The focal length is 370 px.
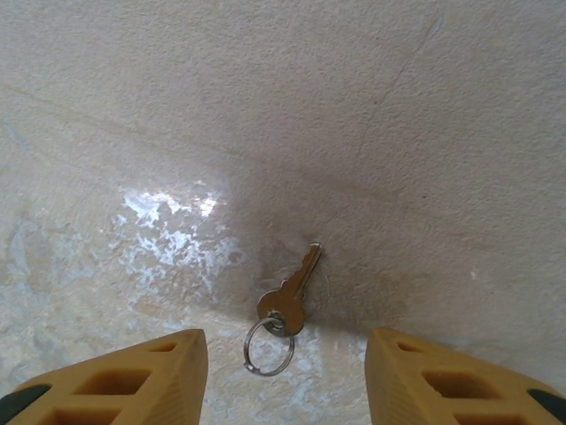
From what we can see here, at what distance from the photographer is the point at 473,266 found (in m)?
0.086

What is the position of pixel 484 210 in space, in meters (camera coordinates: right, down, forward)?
(0.044, -0.001, 0.081)

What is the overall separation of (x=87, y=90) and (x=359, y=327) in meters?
0.094

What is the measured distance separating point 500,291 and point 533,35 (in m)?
0.055

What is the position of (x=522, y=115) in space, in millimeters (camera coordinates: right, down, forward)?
(48, -19, 73)

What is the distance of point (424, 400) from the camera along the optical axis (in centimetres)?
6.1

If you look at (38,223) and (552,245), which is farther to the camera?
(38,223)

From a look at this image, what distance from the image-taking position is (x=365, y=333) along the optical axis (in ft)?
0.325

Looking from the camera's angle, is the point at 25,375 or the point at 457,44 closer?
the point at 457,44

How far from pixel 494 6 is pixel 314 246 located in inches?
2.44

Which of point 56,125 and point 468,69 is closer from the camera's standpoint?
point 468,69

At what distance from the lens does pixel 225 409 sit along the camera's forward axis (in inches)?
4.82

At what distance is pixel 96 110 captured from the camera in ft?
0.312

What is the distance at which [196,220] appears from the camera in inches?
3.91

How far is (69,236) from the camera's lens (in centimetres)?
11.2

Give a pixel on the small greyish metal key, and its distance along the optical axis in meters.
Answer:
(289,305), 0.100 meters

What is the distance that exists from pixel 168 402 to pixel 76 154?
0.231 ft

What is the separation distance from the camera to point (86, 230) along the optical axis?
11.0 cm
